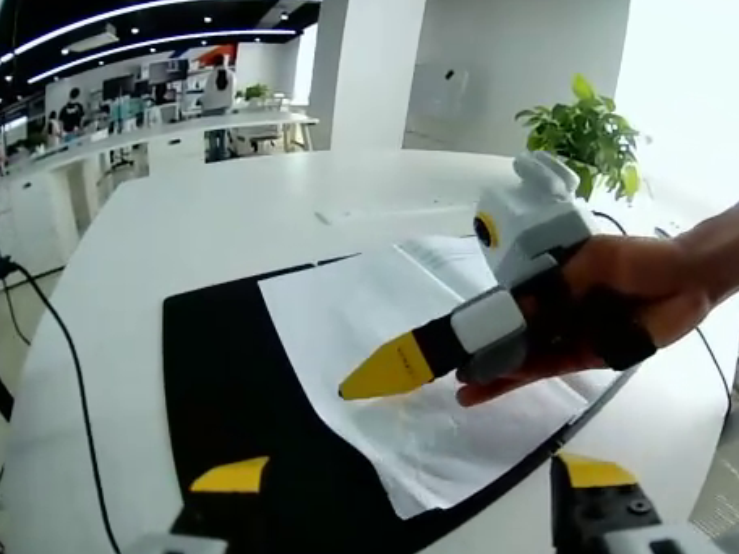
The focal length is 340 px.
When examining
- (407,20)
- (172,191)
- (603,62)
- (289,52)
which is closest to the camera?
(172,191)

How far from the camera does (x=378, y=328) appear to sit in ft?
1.018

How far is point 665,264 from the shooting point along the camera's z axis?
0.460 feet

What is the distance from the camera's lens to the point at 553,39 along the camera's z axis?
2055 millimetres

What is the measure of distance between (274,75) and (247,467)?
25.970 feet

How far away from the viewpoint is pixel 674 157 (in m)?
1.548

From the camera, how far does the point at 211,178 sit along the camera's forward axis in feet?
2.494

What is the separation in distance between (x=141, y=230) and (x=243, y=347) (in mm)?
384

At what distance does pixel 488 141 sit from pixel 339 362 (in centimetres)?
314.6

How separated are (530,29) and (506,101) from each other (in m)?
0.771

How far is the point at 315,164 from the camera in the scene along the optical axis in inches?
35.28

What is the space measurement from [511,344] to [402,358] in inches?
2.47

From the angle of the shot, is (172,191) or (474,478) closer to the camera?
(474,478)

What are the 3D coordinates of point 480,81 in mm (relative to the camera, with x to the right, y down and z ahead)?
(990, -1904, 2775)

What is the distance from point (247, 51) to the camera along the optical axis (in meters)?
5.839

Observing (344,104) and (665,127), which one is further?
(344,104)

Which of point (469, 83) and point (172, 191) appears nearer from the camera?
point (172, 191)

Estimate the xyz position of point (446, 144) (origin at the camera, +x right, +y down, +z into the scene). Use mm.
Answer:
(770, -1402, 3346)

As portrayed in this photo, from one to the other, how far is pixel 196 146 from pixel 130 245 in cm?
187.9

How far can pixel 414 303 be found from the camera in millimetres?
342

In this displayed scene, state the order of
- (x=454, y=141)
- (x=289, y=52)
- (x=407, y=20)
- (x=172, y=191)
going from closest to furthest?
1. (x=172, y=191)
2. (x=407, y=20)
3. (x=454, y=141)
4. (x=289, y=52)

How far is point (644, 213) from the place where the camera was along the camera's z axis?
39.23 inches

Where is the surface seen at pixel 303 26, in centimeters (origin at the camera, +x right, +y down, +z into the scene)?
(-155.8, -527.8, 570.2)
